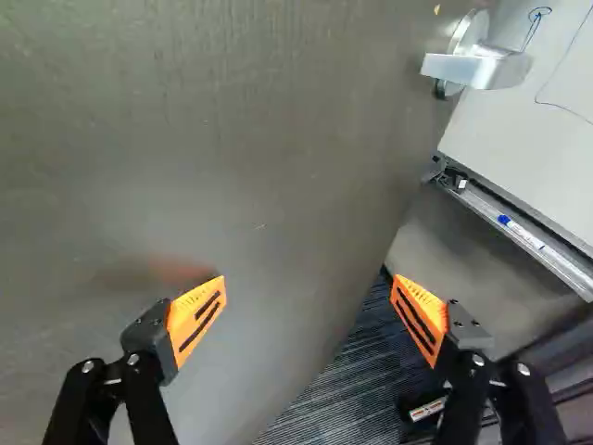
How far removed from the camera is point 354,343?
3.259ft

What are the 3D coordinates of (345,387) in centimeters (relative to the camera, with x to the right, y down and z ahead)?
(16.0, 61.9, 86.8)

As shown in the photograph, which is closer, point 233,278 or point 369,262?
point 233,278

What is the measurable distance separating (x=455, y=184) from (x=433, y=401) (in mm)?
761

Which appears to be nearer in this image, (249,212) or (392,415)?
(249,212)

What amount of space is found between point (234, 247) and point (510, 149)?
2.506 feet

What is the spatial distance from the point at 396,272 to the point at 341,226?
1.104 meters

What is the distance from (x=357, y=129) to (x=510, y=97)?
0.659 meters

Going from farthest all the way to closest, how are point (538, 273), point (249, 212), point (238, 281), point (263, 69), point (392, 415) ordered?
point (392, 415) > point (538, 273) > point (238, 281) > point (249, 212) > point (263, 69)

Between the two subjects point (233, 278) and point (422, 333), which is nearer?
point (422, 333)

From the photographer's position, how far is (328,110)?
159mm

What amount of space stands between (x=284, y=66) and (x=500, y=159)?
746mm

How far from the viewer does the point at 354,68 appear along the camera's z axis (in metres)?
0.153

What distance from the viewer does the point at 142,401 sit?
0.086m

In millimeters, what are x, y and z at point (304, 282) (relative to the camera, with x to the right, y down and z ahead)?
(0, 68, 295)

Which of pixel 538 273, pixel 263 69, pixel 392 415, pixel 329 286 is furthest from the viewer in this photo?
pixel 392 415

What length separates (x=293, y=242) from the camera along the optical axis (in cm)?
22.3

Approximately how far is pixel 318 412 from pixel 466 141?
105.9 cm

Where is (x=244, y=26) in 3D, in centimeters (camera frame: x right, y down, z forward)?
(-2.7, -9.1, 9.7)

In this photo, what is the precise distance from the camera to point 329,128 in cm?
17.0

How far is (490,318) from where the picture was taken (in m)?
0.806

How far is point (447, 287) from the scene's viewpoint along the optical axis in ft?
3.153

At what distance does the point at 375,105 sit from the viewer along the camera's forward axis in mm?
193
